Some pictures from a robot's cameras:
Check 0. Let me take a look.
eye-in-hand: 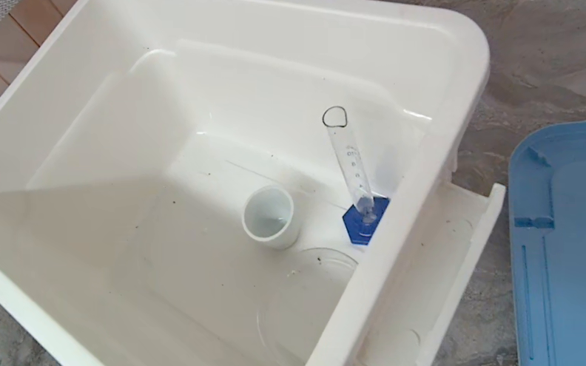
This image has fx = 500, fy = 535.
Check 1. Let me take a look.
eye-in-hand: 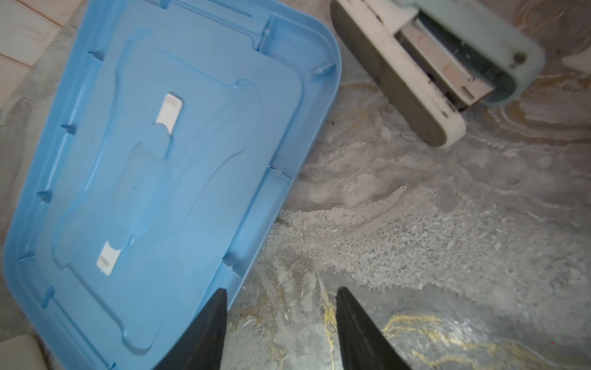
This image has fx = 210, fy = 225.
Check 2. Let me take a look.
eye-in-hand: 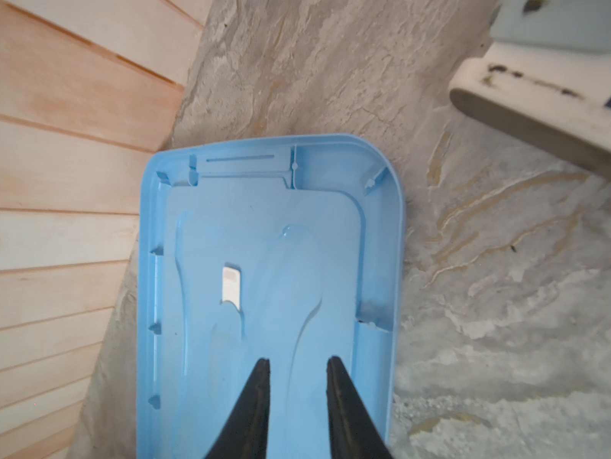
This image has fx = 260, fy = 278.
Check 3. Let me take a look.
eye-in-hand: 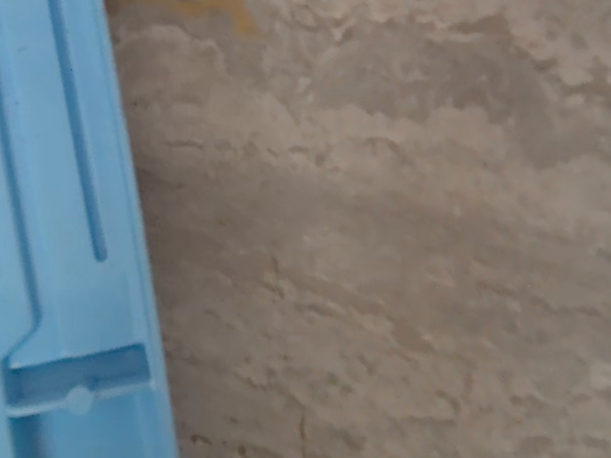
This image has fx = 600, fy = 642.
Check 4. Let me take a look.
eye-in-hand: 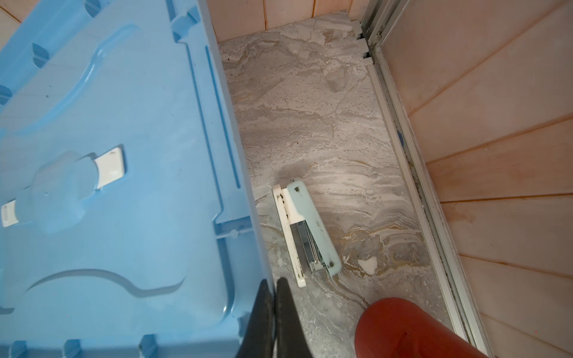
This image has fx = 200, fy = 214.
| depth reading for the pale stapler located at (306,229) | 21.7 cm |
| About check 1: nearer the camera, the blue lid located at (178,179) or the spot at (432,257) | the spot at (432,257) |
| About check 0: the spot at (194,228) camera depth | 46.0 cm |
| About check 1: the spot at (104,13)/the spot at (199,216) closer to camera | the spot at (199,216) |
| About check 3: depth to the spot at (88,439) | 9.3 cm |
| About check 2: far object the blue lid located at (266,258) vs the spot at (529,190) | the blue lid located at (266,258) |
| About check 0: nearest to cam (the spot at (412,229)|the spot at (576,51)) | the spot at (412,229) |
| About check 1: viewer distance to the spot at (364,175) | 13.6 cm |
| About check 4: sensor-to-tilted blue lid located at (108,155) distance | 12.8 cm |
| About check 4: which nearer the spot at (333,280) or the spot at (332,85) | the spot at (333,280) |
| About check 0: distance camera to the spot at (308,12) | 30.3 cm |
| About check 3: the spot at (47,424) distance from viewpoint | 9.2 cm |
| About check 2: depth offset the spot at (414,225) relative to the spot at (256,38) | -5.0 cm |
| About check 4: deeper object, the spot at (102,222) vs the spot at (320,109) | the spot at (320,109) |
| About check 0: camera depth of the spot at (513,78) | 43.3 cm |
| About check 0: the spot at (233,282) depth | 41.9 cm |
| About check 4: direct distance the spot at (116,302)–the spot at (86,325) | 3.1 cm |
